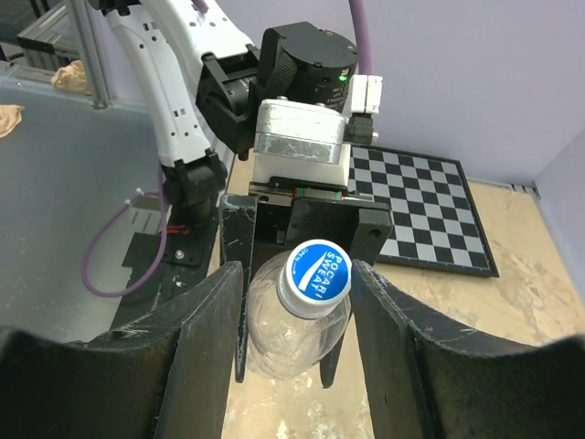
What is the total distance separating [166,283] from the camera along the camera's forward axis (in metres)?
0.546

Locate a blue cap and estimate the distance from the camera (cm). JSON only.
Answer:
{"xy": [314, 272], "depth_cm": 15.1}

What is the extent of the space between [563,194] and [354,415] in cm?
70.2

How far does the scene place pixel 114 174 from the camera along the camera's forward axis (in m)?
0.653

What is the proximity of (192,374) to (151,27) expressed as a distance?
1.525 ft

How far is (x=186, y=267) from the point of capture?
568 mm

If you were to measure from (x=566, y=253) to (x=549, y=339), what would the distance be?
23.7 centimetres

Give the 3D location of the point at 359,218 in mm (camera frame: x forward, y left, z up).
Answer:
(212, -35, 4)

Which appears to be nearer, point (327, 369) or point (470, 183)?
point (327, 369)

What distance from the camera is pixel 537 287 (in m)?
0.684

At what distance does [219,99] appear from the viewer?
0.309 metres

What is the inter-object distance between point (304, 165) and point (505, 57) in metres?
0.658

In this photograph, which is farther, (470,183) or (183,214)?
(470,183)

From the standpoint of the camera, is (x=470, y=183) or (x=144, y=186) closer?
(x=144, y=186)

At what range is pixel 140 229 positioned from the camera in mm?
593

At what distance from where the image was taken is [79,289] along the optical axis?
1.685 ft

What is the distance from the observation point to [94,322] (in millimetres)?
491

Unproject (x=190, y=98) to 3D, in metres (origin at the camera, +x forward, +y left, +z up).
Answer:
(0.484, 0.148, 0.171)
